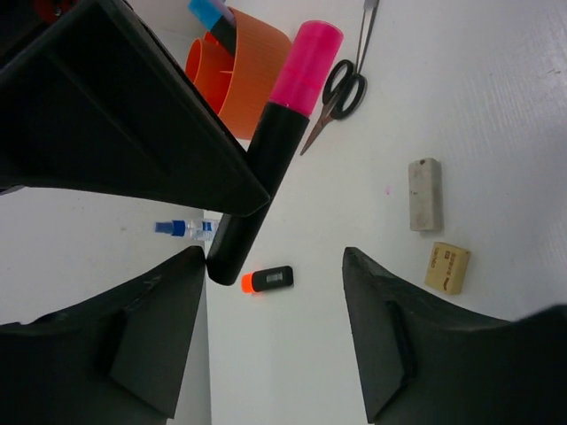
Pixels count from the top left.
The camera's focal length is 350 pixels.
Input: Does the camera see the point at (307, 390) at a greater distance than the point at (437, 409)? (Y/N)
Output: Y.
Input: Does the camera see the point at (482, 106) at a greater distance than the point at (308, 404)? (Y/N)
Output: N.
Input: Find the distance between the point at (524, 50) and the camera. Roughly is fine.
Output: Approximately 8 inches.
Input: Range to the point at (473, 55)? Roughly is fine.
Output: Approximately 10 inches.
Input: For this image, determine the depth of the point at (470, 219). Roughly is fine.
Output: Approximately 9 inches.
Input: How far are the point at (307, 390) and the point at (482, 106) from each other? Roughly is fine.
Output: Approximately 12 inches.
